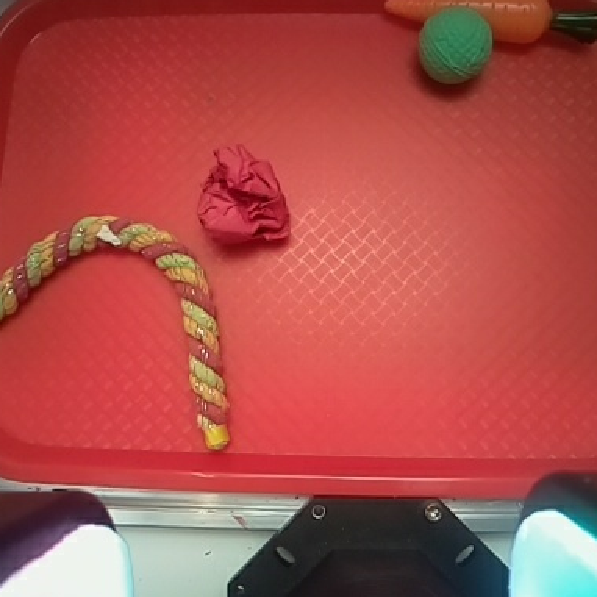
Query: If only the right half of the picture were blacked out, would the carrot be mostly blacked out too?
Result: Yes.
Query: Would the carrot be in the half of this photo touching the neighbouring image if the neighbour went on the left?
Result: No.
